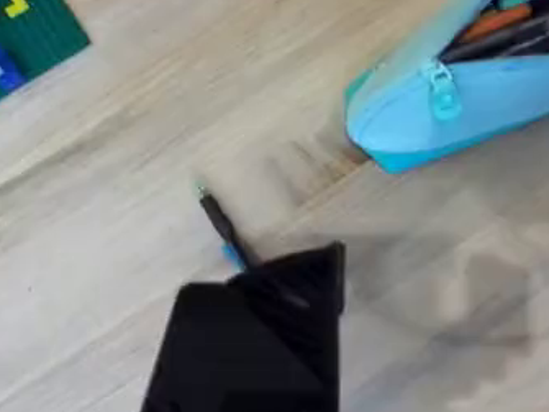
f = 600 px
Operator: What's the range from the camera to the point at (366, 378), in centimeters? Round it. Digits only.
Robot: 44
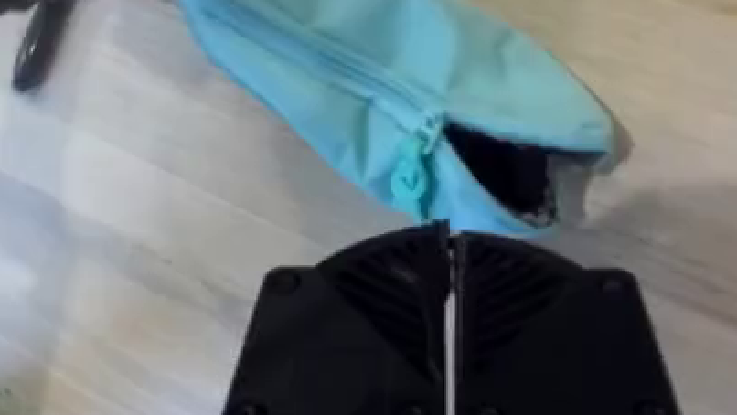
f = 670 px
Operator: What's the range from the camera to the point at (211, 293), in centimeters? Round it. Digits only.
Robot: 39
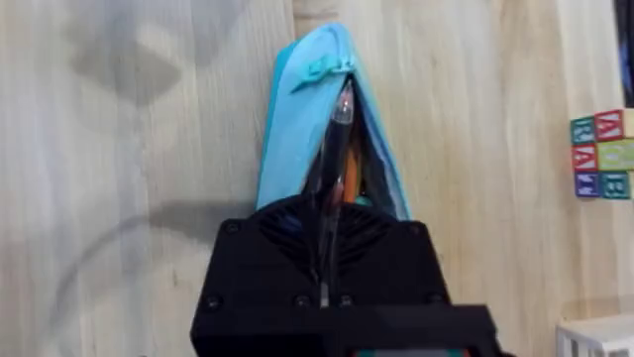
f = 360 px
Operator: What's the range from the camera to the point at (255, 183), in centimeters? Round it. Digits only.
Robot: 33
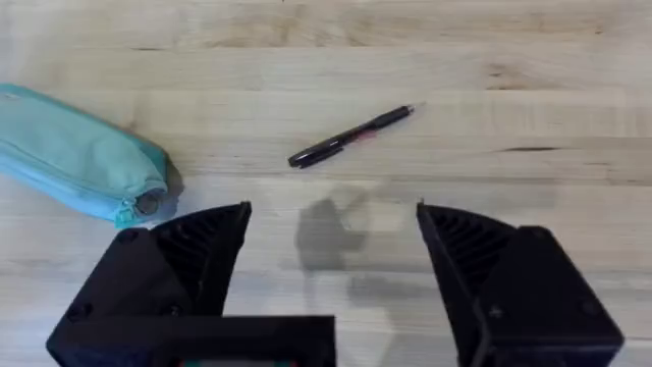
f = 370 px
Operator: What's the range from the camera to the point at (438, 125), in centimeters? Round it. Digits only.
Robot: 37
